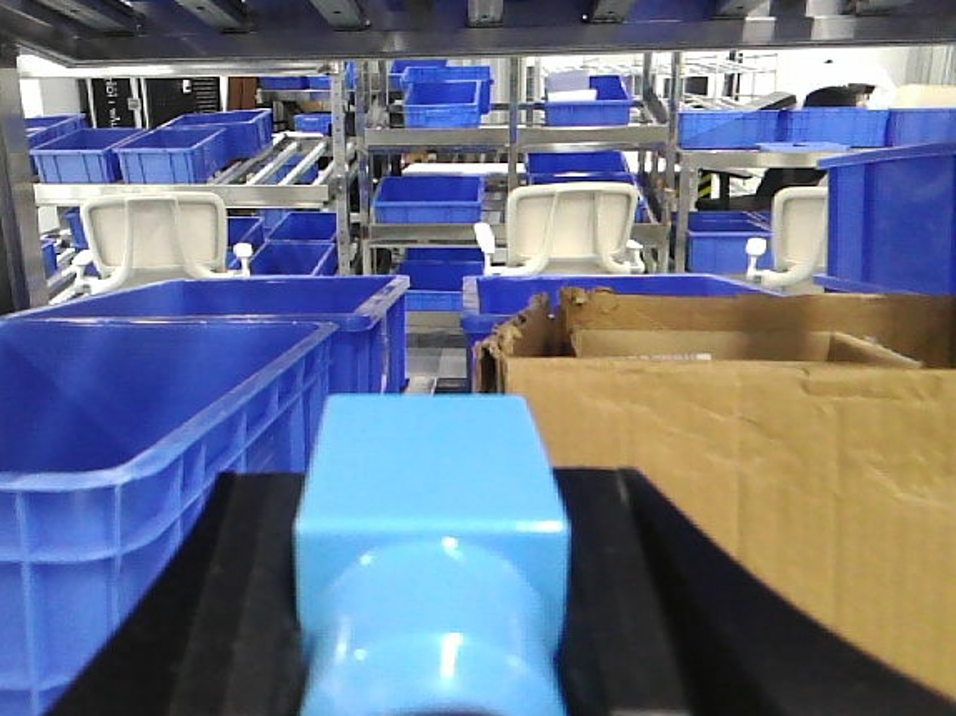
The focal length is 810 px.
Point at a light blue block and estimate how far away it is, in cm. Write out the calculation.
Pixel: (432, 540)
Opposite edges: (297, 563), (567, 563)
Size in pixels = 567 - 297 = 270 px
Real size ≈ 2.9 cm
Depth = focal length · real size / size in pixels = 810 · 2.9 / 270 = 8.7 cm
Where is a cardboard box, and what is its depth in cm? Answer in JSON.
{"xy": [813, 467], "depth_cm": 36.6}
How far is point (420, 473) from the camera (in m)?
0.093
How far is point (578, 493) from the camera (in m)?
0.104
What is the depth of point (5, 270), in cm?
89.3
